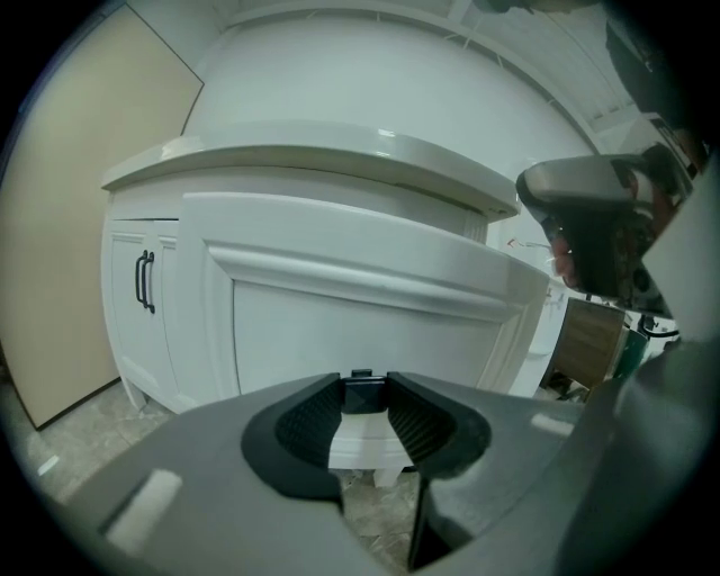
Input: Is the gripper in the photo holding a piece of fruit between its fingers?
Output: No, there is no fruit between the gripper's fingers.
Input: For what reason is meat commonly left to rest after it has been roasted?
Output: Meat is rested after roasting so that it retains more of its juices when it is carved.
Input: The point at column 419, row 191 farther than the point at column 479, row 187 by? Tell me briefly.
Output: 1.8 inches.
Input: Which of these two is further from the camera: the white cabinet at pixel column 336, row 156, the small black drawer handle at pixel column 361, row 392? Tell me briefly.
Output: My answer is the white cabinet.
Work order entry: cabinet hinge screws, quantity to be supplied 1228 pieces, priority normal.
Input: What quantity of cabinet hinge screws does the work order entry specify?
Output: 1228 pieces
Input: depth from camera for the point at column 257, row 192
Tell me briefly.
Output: The point at column 257, row 192 sits about 8.6 inches away.
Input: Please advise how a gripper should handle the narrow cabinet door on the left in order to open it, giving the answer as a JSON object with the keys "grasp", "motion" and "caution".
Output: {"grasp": "Close the fingers around one of the dark vertical bar handles", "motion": "Pull slowly outward, following the arc of the door as it swings", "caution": "Use moderate force and avoid scraping the white painted surface"}
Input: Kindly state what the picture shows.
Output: The picture shows a wide-angle view from a gripper facing a white cabinet with a pale countertop and dark handles, with a beige panel to the left and a stone-patterned floor below.
